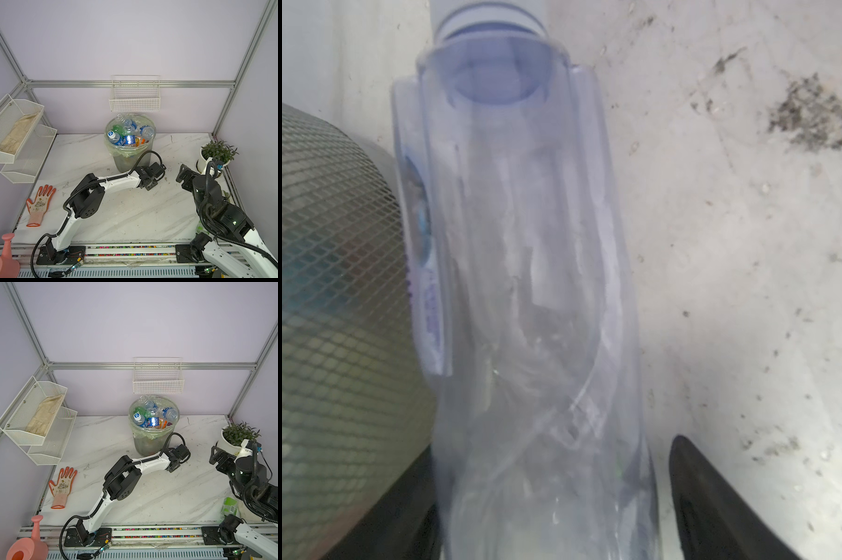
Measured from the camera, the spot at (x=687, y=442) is 8.9 cm away.
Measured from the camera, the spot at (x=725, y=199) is 9.1 cm away.
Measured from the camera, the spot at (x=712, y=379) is 9.6 cm away.
